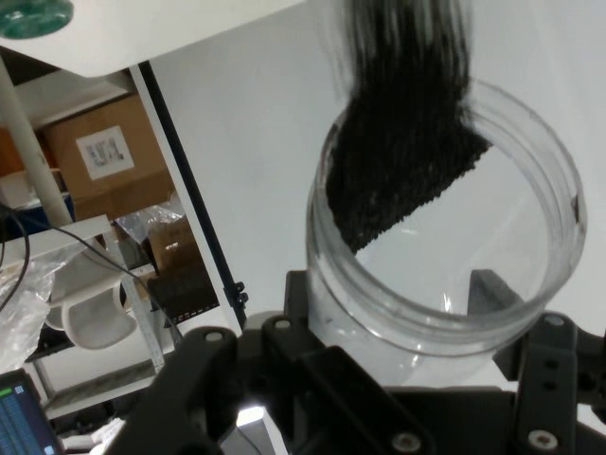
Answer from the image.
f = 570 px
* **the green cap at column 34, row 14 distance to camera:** 26 centimetres
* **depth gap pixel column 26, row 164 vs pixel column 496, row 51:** 14 centimetres
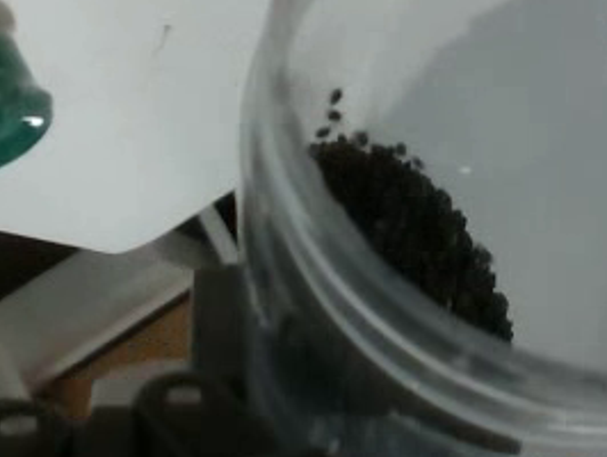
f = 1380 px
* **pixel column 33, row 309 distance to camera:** 127 centimetres
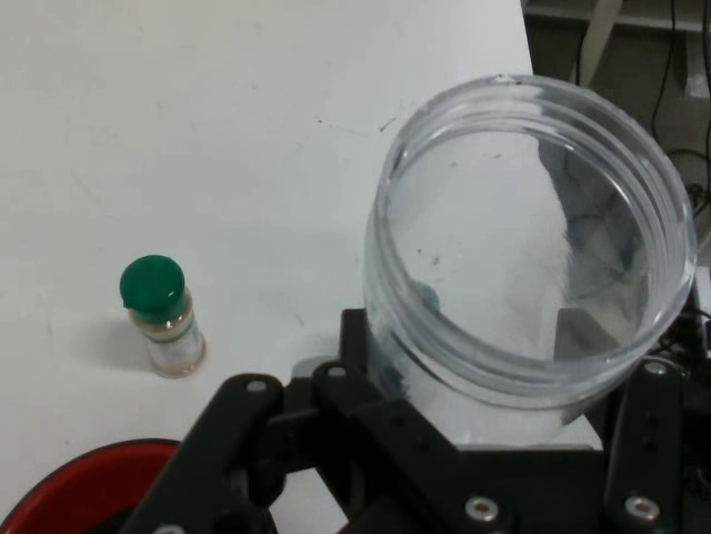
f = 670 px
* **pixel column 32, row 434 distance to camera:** 44 centimetres
